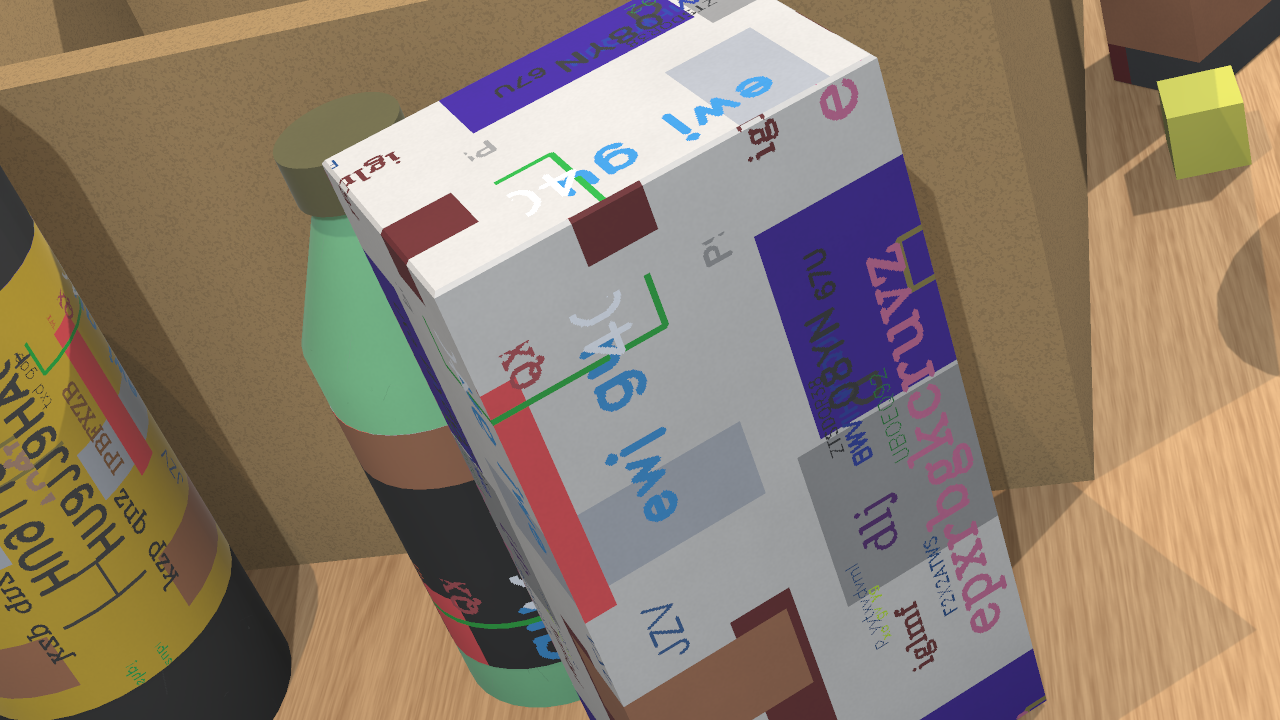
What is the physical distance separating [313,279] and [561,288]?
0.116 m

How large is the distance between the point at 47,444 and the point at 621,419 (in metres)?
0.166

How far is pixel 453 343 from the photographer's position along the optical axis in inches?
12.69

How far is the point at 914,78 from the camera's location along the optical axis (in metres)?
0.418

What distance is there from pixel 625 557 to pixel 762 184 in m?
0.078

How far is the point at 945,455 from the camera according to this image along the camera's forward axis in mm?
383

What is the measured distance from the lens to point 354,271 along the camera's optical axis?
414 millimetres

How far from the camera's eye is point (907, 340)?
365 millimetres

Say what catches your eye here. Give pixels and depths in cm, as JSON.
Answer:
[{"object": "block", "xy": [1204, 122], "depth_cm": 56.2}]

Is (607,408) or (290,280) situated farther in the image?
(290,280)

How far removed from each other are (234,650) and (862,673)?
18.2 centimetres

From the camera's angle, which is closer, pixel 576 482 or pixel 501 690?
pixel 576 482

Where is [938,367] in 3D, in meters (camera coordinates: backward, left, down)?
(-0.372, -0.060, 0.002)

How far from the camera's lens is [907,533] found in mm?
389

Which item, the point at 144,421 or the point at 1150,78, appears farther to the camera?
the point at 1150,78

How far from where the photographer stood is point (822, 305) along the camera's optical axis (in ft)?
1.154

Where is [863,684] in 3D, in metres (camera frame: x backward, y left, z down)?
(-0.403, -0.048, 0.070)

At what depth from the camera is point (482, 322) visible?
321mm
